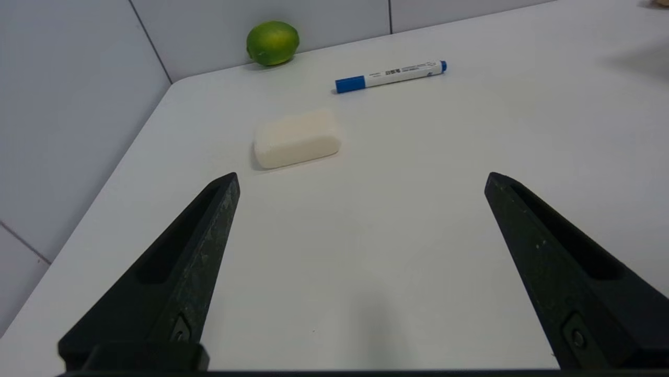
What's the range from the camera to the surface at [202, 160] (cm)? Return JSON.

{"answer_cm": 38.0}

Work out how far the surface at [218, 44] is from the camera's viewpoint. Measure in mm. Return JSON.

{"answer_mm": 575}

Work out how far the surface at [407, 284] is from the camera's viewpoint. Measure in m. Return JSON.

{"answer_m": 0.216}

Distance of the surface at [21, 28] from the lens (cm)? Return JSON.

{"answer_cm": 31.6}

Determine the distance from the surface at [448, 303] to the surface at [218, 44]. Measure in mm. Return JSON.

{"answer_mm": 559}

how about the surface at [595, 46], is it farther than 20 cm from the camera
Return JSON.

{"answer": true}

